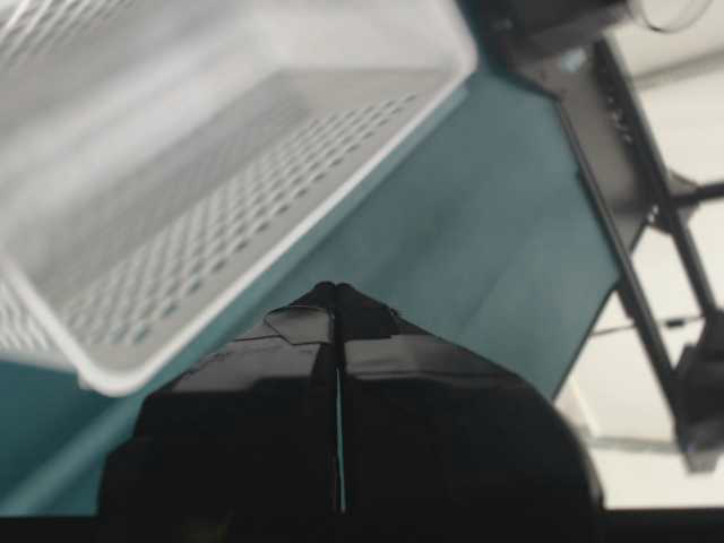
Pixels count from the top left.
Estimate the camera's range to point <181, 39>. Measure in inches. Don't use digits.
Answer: Sixteen inches
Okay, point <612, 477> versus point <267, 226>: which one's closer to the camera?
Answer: Point <267, 226>
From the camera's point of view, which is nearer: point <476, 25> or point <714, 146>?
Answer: Point <476, 25>
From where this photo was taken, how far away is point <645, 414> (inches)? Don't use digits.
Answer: Eighty-one inches
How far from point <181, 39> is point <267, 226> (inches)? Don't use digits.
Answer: Six inches
